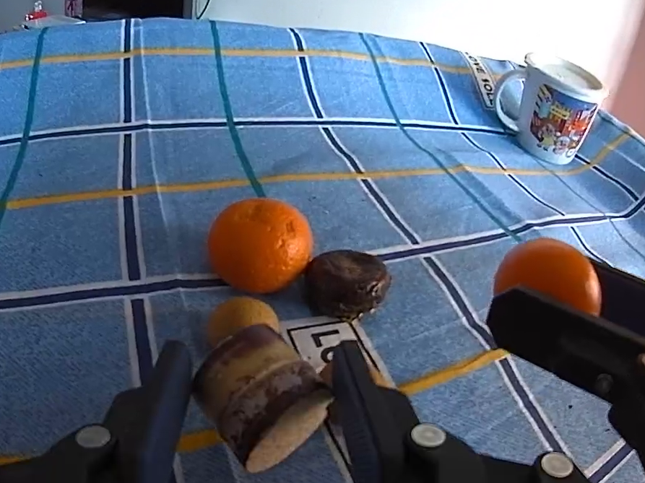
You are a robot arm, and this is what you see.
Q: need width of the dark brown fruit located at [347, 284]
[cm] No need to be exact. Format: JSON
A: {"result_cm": 4}
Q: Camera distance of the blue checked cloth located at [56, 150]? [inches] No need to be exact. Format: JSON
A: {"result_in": 11}
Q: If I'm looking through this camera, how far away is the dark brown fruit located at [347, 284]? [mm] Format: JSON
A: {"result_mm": 182}
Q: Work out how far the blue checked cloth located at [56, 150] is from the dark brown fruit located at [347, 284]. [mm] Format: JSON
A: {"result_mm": 216}
